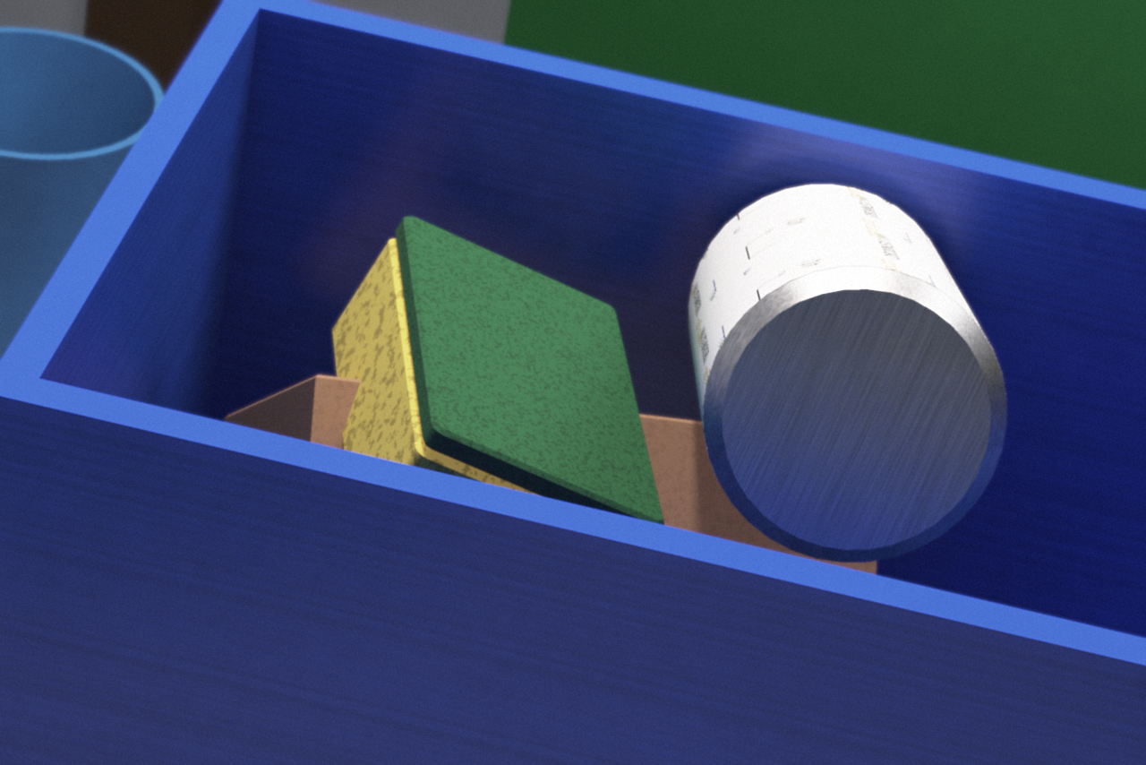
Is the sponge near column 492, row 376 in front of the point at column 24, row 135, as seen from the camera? Yes.
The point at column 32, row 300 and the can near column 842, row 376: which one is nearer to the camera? The can near column 842, row 376.
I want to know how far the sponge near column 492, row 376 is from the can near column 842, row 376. 87 millimetres.
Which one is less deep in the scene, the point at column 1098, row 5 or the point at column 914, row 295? The point at column 914, row 295.
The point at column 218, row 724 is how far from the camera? 707 millimetres.
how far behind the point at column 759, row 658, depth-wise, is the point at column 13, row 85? 409 millimetres.
